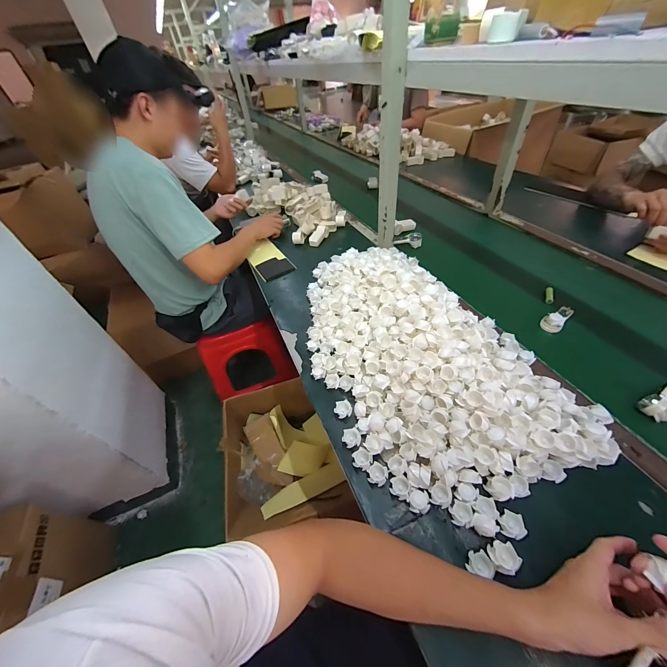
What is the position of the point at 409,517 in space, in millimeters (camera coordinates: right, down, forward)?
(109, 266, 405)

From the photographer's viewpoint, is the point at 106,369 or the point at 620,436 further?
the point at 106,369

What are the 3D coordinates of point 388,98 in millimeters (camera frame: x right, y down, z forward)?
(126, -541, 643)

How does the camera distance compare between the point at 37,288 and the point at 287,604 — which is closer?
the point at 287,604

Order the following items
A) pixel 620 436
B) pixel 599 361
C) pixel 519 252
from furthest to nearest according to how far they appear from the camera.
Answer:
pixel 519 252, pixel 599 361, pixel 620 436

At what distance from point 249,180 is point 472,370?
5.090 feet

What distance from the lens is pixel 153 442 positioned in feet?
3.564

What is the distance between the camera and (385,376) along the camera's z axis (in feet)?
1.682

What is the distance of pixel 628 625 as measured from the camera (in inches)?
10.34

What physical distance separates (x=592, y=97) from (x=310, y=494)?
1.297 metres

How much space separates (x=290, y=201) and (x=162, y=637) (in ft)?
4.077

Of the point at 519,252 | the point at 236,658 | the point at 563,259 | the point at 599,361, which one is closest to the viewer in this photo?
the point at 236,658

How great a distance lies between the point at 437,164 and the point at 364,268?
630mm

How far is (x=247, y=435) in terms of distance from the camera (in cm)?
102.5

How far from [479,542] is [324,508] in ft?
1.581

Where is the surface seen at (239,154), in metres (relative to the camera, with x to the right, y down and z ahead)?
(-0.552, -1.059, 1.655)

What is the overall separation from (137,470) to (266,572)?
3.194 ft

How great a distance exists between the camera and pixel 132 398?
1077mm

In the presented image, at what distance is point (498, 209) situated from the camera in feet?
3.175

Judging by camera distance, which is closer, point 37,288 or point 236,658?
point 236,658

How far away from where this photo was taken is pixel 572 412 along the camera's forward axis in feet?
1.484

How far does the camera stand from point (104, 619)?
0.161 metres

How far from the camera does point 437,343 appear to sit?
50.1 cm
